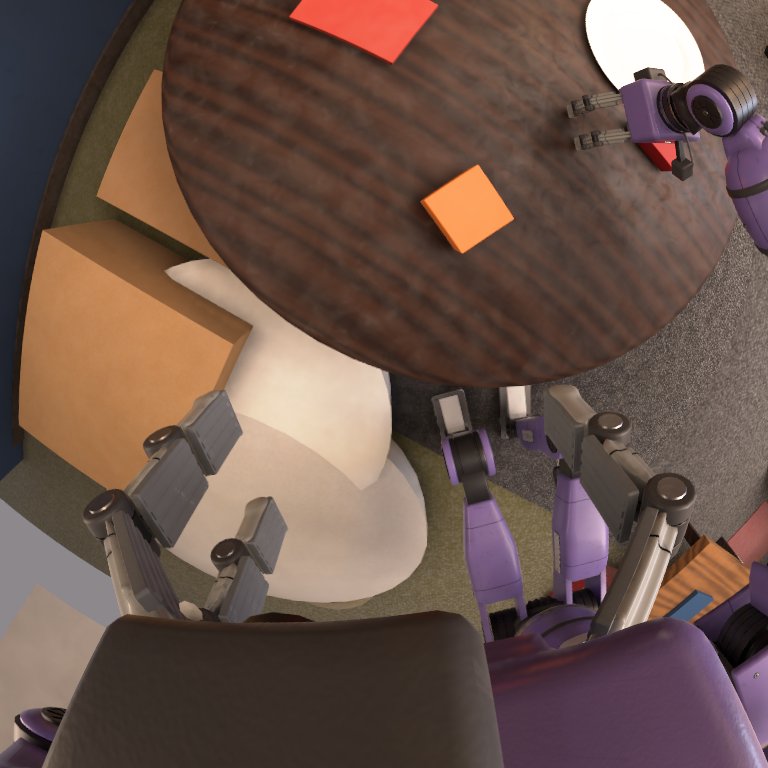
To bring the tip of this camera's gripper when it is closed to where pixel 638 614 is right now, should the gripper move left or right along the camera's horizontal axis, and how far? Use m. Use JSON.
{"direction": "right", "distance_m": 0.047}

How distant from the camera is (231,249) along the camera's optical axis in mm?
566

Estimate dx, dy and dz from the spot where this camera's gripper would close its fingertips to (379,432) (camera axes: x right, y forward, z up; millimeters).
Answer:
(-17, 885, -102)

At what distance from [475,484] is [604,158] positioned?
614mm

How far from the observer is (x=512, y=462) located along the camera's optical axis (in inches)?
50.51

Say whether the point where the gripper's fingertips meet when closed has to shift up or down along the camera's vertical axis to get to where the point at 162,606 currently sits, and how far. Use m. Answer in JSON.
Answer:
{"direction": "down", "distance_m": 0.018}

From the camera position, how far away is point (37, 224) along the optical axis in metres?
0.864

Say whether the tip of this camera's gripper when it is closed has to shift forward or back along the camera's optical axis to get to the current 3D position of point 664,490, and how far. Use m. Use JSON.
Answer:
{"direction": "back", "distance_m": 0.071}

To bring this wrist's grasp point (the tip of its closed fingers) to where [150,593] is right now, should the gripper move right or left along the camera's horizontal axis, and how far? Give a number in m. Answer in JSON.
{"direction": "left", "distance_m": 0.048}

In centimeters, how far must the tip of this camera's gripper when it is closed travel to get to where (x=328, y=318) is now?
48.7

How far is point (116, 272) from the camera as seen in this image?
2.392ft

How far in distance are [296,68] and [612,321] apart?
25.78 inches

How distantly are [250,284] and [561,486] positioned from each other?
687 mm

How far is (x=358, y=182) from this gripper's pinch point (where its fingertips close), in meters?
0.492

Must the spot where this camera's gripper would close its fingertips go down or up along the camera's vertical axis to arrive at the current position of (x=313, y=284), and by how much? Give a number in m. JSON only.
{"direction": "up", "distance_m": 0.177}

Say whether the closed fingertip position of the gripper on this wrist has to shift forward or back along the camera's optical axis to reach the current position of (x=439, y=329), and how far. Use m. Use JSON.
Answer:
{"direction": "forward", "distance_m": 0.468}

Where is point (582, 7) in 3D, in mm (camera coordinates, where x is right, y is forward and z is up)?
(322, 380, 611)

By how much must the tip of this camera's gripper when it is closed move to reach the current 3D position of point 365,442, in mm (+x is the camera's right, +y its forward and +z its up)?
(-54, 898, -131)

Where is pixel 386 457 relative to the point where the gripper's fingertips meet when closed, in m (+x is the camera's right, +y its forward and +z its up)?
(0.002, 0.942, -0.180)

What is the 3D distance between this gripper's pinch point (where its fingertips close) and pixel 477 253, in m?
0.492
